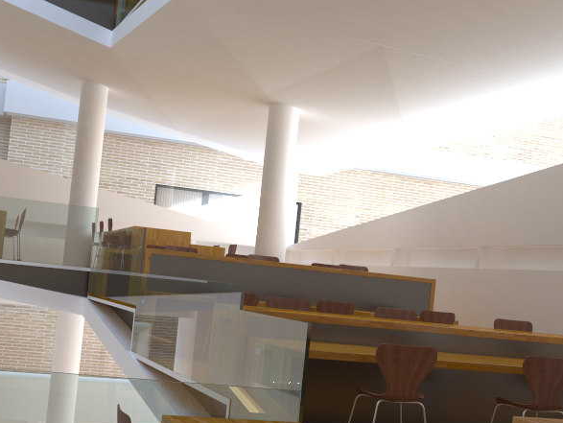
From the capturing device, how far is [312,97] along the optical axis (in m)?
11.1

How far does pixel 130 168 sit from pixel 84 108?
2.42 m

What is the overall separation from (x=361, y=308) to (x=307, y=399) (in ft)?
11.0

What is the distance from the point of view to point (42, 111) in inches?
594

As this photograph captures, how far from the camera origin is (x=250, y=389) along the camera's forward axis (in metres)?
4.54

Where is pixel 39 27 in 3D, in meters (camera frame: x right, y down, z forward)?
(-3.15, -2.39, 11.06)

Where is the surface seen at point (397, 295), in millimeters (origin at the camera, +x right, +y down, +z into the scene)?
(1240, 907, 9161)

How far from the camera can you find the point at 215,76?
36.5ft

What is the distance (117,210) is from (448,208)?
6700 mm

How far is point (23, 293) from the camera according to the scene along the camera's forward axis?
10.3m

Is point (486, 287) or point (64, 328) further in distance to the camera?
point (64, 328)

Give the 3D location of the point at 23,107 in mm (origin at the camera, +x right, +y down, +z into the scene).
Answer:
(-4580, -1840, 14989)

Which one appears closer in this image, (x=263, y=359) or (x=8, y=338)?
(x=263, y=359)

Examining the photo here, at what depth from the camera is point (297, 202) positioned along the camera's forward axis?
1647 centimetres

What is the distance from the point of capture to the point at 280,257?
1171cm

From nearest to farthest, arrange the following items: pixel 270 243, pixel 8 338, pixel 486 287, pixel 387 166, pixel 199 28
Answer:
1. pixel 199 28
2. pixel 486 287
3. pixel 270 243
4. pixel 387 166
5. pixel 8 338

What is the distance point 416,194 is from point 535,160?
266 cm

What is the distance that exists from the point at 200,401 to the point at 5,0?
7.60 m

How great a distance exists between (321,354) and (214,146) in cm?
1138

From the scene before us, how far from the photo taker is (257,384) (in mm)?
5202

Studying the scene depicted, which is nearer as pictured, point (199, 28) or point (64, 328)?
point (199, 28)

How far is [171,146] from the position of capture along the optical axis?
51.9 ft

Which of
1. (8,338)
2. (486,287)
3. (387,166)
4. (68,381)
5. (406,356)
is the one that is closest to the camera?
(68,381)
